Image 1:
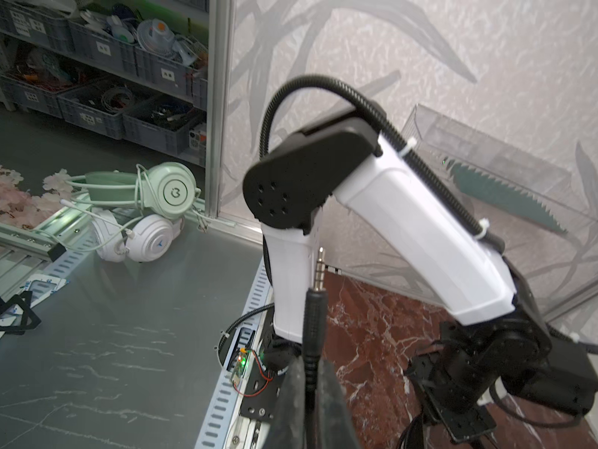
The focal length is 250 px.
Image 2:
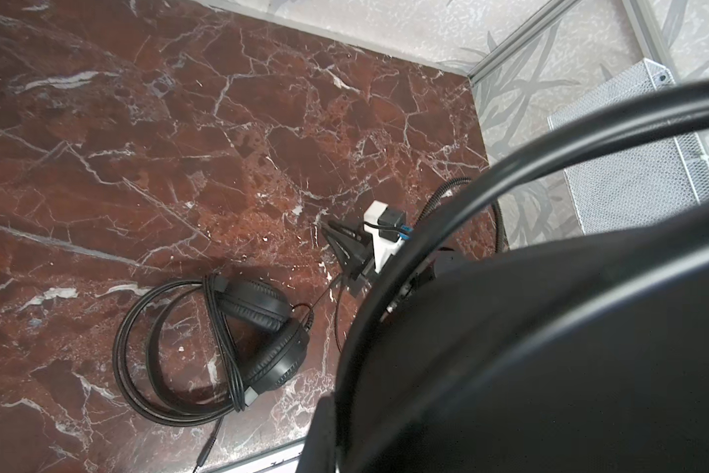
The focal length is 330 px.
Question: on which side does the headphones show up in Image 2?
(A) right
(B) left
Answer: B

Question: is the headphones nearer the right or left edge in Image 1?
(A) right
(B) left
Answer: B

